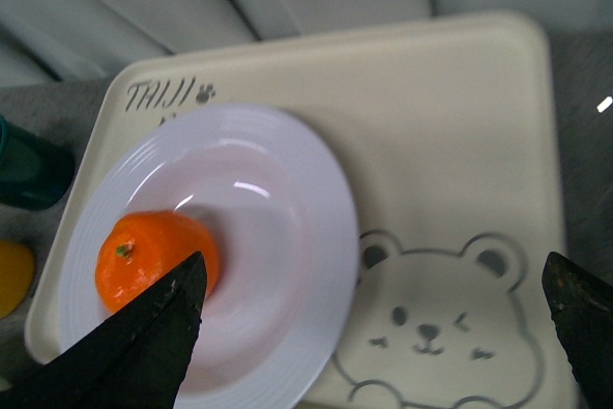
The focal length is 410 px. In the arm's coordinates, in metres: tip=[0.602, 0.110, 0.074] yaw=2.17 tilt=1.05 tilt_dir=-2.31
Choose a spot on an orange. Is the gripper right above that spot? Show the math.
Orange: at (140, 253)
Going straight down, the gripper lands at: (445, 333)
Offset right in the image ≈ -0.165 m
Offset up in the image ≈ 0.041 m
Image right, in the arm's axes = (cos(yaw), sin(yaw)) = (cos(2.17), sin(2.17)) = (-0.564, 0.826)
Image up, in the arm's axes = (-sin(yaw), cos(yaw)) = (-0.826, -0.564)
Move = offset right * image right + offset up * image up = -0.165 * (-0.564, 0.826) + 0.041 * (-0.826, -0.564) = (0.059, -0.159) m
New position = tip + move = (0.602, 0.110) + (0.059, -0.159) = (0.661, -0.049) m
Length of the move = sqrt(0.059^2 + (-0.159)^2) = 0.170 m
Lined up (within 0.02 m)? 0.170 >= 0.02, so no
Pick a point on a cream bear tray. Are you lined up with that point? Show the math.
Cream bear tray: at (456, 124)
Going straight down, the gripper lands at: (445, 333)
Offset right in the image ≈ 0.023 m
Offset up in the image ≈ 0.129 m
Image right, in the arm's axes = (cos(yaw), sin(yaw)) = (cos(2.17), sin(2.17)) = (-0.564, 0.826)
Image up, in the arm's axes = (-sin(yaw), cos(yaw)) = (-0.826, -0.564)
Move = offset right * image right + offset up * image up = 0.023 * (-0.564, 0.826) + 0.129 * (-0.826, -0.564) = (-0.120, -0.054) m
New position = tip + move = (0.602, 0.110) + (-0.120, -0.054) = (0.482, 0.056) m
Length of the move = sqrt((-0.120)^2 + (-0.054)^2) = 0.132 m
Lined up (within 0.02 m)? 0.132 >= 0.02, so no
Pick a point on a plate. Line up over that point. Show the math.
Plate: at (301, 229)
Going straight down, the gripper lands at: (445, 333)
Offset right in the image ≈ -0.088 m
Offset up in the image ≈ 0.068 m
Image right, in the arm's axes = (cos(yaw), sin(yaw)) = (cos(2.17), sin(2.17)) = (-0.564, 0.826)
Image up, in the arm's axes = (-sin(yaw), cos(yaw)) = (-0.826, -0.564)
Move = offset right * image right + offset up * image up = -0.088 * (-0.564, 0.826) + 0.068 * (-0.826, -0.564) = (-0.007, -0.111) m
New position = tip + move = (0.602, 0.110) + (-0.007, -0.111) = (0.595, -0.001) m
Length of the move = sqrt((-0.007)^2 + (-0.111)^2) = 0.111 m
Lined up before moving (within 0.02 m)? 0.111 >= 0.02, so no
